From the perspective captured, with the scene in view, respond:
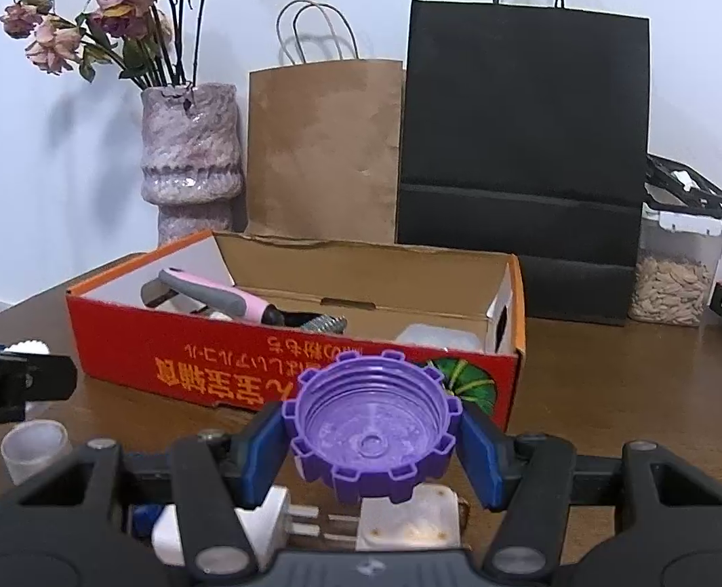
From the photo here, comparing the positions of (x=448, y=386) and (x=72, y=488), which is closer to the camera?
(x=72, y=488)

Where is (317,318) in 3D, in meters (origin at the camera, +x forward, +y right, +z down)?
(0.422, -0.036, 0.021)

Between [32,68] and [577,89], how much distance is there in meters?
0.89

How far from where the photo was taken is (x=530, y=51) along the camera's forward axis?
437 millimetres

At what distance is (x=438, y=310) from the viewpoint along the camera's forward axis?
49.9 cm

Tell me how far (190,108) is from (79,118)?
343mm

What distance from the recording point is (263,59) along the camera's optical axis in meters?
0.61

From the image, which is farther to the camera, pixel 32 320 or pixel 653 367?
pixel 32 320

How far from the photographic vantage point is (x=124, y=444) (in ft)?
0.94

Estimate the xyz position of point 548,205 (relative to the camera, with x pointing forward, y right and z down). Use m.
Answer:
(0.472, 0.186, -0.088)

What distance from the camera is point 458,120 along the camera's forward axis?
1.563 feet

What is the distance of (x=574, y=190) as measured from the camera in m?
0.46

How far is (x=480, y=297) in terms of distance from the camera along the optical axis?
483 millimetres

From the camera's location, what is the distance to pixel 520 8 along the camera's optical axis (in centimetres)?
42.8

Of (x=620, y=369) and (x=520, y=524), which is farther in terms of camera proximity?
(x=620, y=369)

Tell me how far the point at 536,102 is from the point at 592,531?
0.39 m

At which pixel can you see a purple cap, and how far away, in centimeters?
[371,427], 14.4 centimeters

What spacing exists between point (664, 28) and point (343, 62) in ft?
1.30
